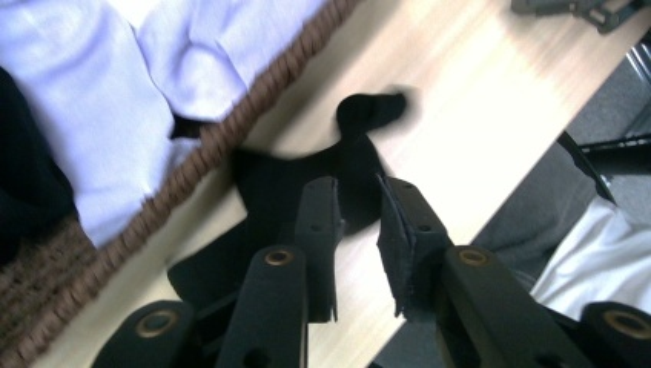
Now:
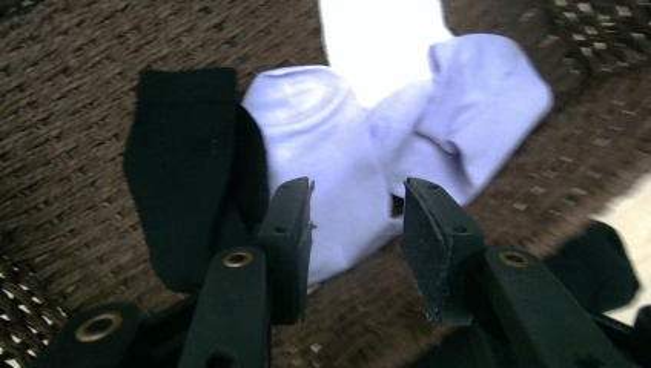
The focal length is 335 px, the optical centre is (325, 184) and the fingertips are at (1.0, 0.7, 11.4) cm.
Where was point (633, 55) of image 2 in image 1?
out of view
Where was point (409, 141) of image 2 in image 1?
[184, 54]
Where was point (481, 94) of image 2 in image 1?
out of view
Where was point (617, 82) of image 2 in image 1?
out of view
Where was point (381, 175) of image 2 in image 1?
[161, 97]
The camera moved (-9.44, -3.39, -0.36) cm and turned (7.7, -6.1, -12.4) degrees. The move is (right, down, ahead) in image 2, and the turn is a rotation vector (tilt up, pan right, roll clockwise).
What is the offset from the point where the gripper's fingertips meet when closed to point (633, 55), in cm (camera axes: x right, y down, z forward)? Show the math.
Same point in image 1: out of view, so can't triangulate
Estimated depth: about 19.9 cm
Right of the camera: about 18.5 cm
Down from the camera: about -7.7 cm
Offset = (right, down, depth) - fingertips = (18.5, -7.7, 19.9) - (1.0, 0.7, 11.4) = (17.5, -8.4, 8.5) cm
If I closed now, would that point be between the fingertips? no
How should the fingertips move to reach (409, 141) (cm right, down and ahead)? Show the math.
Same point in image 1: (184, 54)
Lens distortion: small
With the camera's turn undone = (184, 54) rotated by (-7.7, 6.1, 12.4) degrees = (253, 86)
Parallax in x = 253 - 409 = -156 px
Pixels from centre = 253 - 325 = -72 px
Depth = (focal length * move right - pixels from centre * move ahead) / parallax = (335 * (-9.44) - (-72) * (-0.36)) / (-156) = (-3162.4 - 25.92) / (-156) = -3188.32 / (-156) = 20.4 cm
Right of the camera = (x - centre x) * depth / focal length = (409 - 325) * 20.4 / 335 = 5.1 cm
Down from the camera = (y - centre y) * depth / focal length = (141 - 184) * 20.4 / 335 = -2.6 cm
Offset = (right, down, depth) - fingertips = (5.1, -2.6, 20.4) - (1.0, 0.7, 11.4) = (4.1, -3.3, 9.0) cm
If I closed now, would that point be between the fingertips? no
